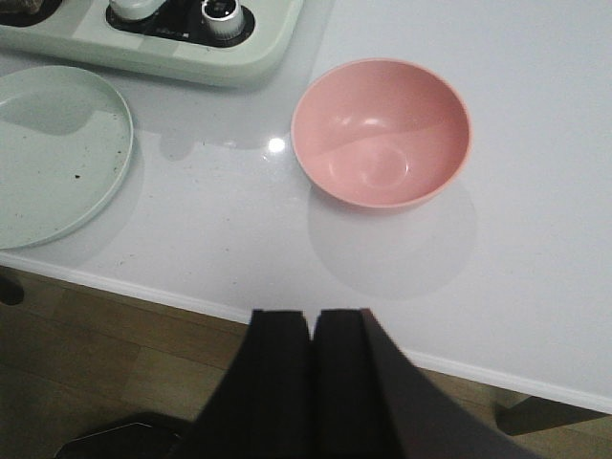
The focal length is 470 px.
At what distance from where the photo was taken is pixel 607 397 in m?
0.33

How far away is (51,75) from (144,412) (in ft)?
2.94

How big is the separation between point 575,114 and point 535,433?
0.91 meters

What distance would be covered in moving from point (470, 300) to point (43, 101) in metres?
0.42

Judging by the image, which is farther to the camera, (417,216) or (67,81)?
(67,81)

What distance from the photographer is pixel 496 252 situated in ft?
1.22

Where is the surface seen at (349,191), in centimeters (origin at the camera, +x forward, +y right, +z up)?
(39.5, 3.9, 2.2)

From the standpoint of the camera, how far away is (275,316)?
0.11 metres

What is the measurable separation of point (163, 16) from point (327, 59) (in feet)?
0.51

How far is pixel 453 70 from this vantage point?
44.7 cm

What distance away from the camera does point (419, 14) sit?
47.7cm

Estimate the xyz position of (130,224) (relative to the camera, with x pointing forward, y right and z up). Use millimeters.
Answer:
(398, -145, -5)

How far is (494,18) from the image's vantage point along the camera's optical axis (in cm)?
46.9

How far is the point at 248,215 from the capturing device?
0.40 meters

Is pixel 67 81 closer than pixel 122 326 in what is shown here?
Yes

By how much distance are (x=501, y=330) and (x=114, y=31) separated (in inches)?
15.61

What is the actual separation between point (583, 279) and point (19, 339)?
1274 millimetres

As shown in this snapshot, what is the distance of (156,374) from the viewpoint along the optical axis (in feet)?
3.75

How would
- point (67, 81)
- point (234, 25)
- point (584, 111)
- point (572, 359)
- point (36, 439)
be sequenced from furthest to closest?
1. point (36, 439)
2. point (67, 81)
3. point (584, 111)
4. point (234, 25)
5. point (572, 359)

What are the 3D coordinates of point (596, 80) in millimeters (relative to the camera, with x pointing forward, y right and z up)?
(432, 267, 125)

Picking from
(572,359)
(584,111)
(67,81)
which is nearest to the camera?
(572,359)

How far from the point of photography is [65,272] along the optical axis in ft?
1.26

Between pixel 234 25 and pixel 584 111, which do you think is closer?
pixel 234 25
